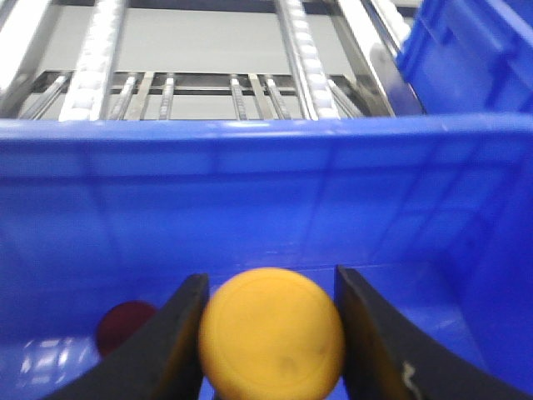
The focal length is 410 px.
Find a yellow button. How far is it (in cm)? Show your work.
Location: (271, 341)
Opposite edges: (199, 333), (342, 333)
Apparent size = 342 - 199 = 143 px
True size ~ 3.4 cm
Depth = focal length * true size / apparent size = 410 * 3.4 / 143 = 9.7 cm
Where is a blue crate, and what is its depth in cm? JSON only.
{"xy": [117, 208], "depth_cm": 26.4}
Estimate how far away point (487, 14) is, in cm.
37.8
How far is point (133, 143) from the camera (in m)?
0.226
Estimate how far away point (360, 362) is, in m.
0.093
